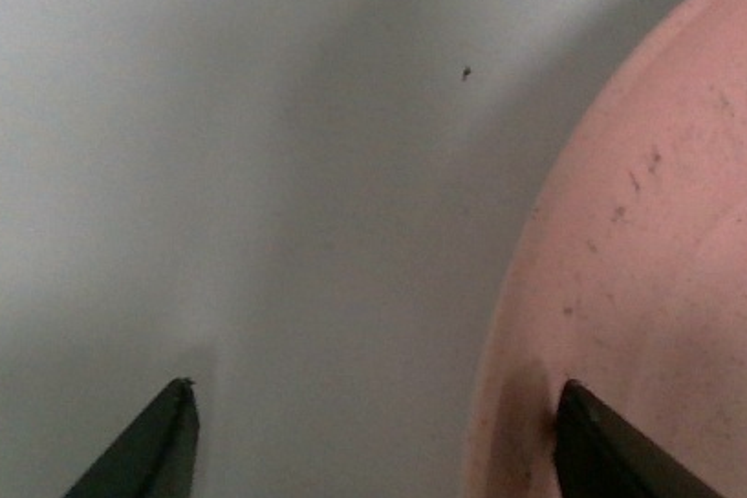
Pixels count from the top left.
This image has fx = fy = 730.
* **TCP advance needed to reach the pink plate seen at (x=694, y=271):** 2 cm
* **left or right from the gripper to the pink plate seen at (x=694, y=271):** right
